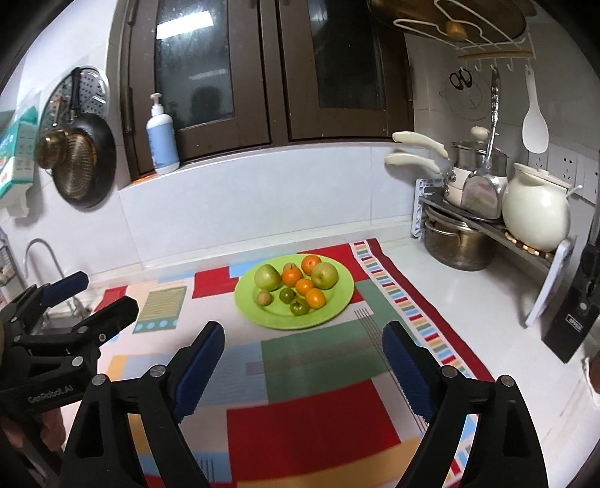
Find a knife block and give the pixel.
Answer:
[573,319]

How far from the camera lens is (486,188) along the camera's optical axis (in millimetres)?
325

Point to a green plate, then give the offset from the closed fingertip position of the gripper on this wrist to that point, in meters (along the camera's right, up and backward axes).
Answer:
(338, 303), offset (0.056, -0.039, -0.246)

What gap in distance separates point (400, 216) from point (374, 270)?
0.21 metres

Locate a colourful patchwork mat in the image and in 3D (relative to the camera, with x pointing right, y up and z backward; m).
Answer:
[310,432], at (0.008, -0.196, -0.207)

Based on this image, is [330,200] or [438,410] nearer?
[438,410]

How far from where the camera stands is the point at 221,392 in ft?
0.84

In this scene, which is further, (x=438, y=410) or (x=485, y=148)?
(x=485, y=148)

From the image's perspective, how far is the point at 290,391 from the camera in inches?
10.18

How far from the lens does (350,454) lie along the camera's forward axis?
0.578ft

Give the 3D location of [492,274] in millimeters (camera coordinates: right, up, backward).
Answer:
(443, -38, -408)

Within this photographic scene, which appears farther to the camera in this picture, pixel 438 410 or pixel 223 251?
pixel 223 251

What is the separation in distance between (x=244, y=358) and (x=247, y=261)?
260 mm

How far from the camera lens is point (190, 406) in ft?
0.21

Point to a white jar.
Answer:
(535, 217)

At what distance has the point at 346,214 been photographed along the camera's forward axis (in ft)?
1.79

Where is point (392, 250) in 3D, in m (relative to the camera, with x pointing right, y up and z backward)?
(0.220, 0.019, -0.546)

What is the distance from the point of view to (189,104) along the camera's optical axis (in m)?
0.40

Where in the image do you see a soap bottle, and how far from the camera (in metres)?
(162, 140), 0.372 metres

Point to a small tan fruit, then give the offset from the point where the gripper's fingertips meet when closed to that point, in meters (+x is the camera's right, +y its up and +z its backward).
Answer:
(264, 298), offset (-0.069, -0.034, -0.268)

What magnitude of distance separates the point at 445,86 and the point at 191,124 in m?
0.64

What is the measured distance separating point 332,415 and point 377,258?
36.6 cm

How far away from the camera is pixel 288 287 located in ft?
1.45
